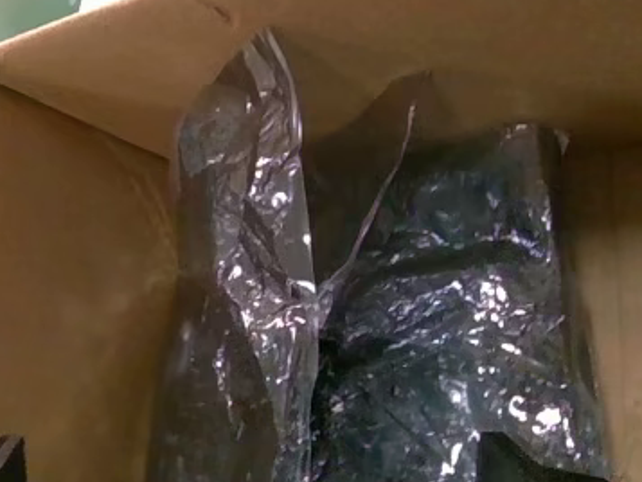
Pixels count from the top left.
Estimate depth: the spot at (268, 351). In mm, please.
It's roughly 197mm from the lens.
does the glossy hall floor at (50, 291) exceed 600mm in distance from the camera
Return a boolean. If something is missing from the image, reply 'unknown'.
unknown
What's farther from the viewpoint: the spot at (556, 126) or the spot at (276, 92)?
Farther: the spot at (556, 126)
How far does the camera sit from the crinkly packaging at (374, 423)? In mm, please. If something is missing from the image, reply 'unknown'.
I'd say 270mm.
